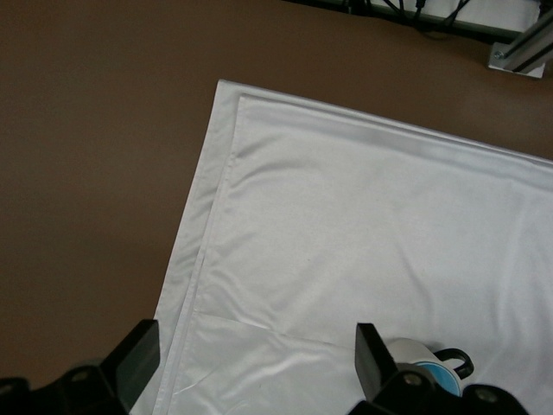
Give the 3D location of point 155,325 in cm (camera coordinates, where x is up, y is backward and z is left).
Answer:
(-5.0, -14.7, 5.4)

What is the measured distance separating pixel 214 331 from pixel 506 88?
1.937 feet

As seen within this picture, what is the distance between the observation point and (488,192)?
0.51 m

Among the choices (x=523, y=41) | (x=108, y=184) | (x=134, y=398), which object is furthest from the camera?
(x=108, y=184)

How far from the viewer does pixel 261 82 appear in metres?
0.54

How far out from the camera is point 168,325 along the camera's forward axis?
0.54 m

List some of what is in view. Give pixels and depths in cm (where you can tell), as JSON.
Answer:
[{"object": "blue cup", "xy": [436, 375]}, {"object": "mug", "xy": [413, 353], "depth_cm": 45.4}]

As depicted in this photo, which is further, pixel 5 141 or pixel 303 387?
pixel 5 141

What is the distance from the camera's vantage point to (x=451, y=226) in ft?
1.67

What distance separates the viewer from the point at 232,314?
0.53 meters

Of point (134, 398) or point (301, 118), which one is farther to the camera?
point (301, 118)

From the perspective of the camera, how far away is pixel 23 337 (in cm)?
55.3

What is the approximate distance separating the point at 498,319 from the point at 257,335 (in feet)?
1.20

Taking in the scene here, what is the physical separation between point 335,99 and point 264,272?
295 mm

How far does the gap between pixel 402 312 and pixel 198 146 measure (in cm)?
41.4

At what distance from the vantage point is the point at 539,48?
448 mm

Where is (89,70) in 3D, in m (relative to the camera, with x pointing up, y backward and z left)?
(0.239, -0.564, 0.322)

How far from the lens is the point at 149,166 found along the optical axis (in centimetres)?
54.9
